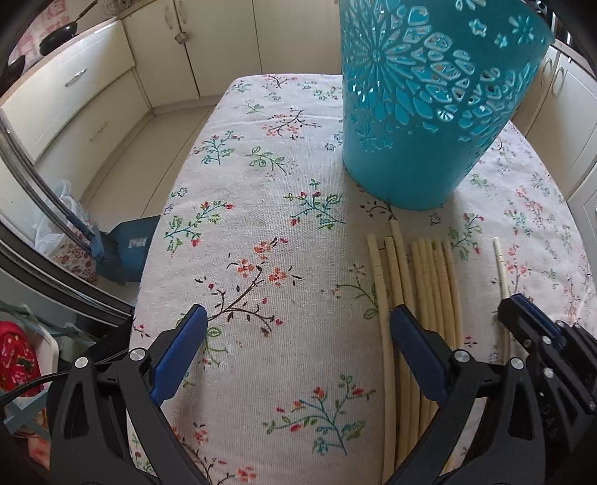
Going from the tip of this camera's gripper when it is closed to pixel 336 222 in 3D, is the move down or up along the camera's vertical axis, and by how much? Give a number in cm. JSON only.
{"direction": "up", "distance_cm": 4.8}

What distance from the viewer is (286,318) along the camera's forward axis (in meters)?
0.117

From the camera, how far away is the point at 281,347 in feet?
0.359

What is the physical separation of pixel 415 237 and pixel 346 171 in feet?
0.235

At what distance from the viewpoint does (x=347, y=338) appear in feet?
0.364

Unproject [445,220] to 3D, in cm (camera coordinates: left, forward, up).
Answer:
(-11.1, 14.5, 1.6)

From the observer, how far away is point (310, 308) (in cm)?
12.0

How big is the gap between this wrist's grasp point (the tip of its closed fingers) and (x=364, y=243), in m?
0.055

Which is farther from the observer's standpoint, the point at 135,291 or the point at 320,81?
the point at 135,291

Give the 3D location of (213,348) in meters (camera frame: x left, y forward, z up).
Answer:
(0.045, 0.108, -0.057)

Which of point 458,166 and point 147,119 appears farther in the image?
point 147,119

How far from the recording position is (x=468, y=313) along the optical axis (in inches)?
4.37

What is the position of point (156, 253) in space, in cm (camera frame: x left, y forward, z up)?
(9.7, 13.6, -0.8)

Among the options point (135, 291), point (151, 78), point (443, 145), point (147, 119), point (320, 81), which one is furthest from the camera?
point (147, 119)

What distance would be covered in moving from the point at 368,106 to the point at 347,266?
3.64 inches

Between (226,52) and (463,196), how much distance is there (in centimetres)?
112.7

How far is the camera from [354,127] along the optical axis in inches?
5.04

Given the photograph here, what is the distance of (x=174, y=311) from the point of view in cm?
11.7

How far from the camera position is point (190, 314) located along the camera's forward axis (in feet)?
0.321

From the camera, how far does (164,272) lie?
130mm

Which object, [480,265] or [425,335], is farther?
[480,265]

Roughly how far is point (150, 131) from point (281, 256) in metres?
1.355

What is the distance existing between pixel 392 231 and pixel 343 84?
10.1cm

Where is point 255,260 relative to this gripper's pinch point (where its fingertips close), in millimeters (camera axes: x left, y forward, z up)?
(25, 3, 24)

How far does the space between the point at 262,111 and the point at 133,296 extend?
25.78 inches

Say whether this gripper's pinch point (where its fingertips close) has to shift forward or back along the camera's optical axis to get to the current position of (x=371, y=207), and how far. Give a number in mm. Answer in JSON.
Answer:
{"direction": "forward", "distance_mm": 21}

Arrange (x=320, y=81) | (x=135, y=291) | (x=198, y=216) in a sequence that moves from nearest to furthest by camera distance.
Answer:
(x=198, y=216) → (x=320, y=81) → (x=135, y=291)
